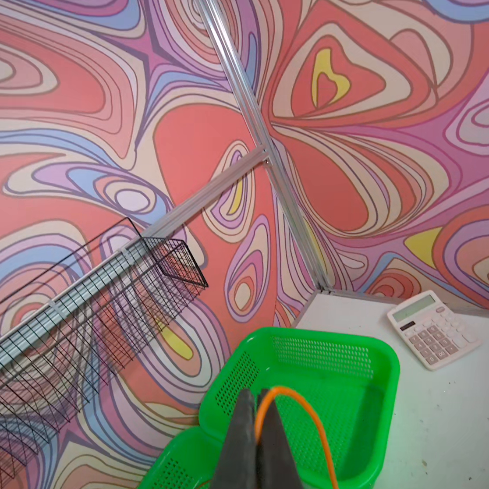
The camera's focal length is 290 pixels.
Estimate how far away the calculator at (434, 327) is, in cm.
63.3
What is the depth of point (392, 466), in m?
0.49
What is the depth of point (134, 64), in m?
0.59
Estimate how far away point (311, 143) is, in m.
0.72
